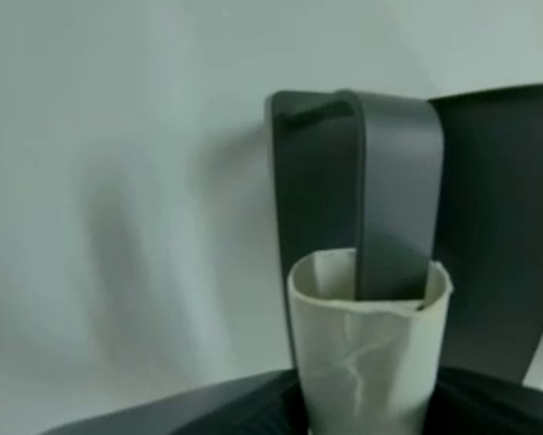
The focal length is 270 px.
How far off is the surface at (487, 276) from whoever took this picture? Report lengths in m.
0.086 metres
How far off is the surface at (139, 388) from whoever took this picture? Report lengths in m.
0.140 metres
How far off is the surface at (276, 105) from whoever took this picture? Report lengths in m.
0.117 metres
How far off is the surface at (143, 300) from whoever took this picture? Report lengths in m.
0.130 metres
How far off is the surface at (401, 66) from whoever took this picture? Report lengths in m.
0.118 metres
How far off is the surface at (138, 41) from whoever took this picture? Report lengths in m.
0.109 metres
